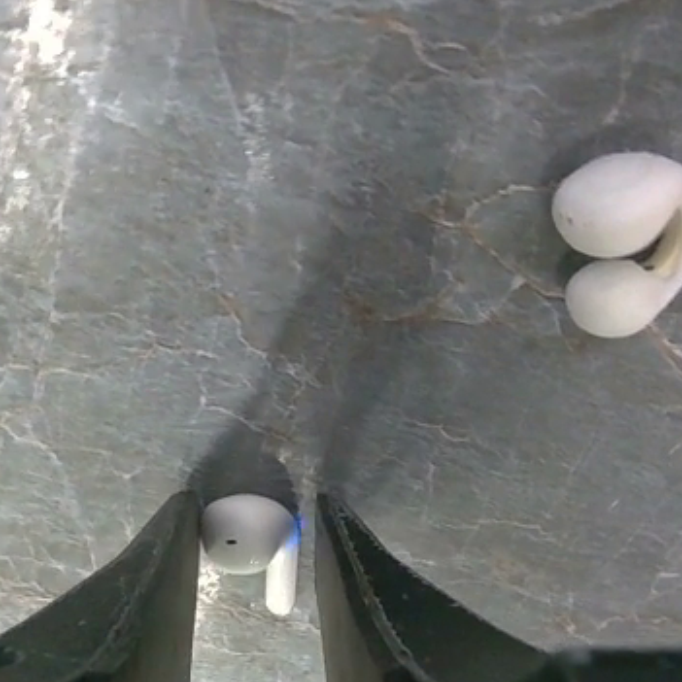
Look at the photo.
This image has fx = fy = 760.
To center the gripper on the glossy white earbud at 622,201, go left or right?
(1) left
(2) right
2
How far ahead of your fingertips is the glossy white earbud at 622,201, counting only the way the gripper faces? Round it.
0.01 meters
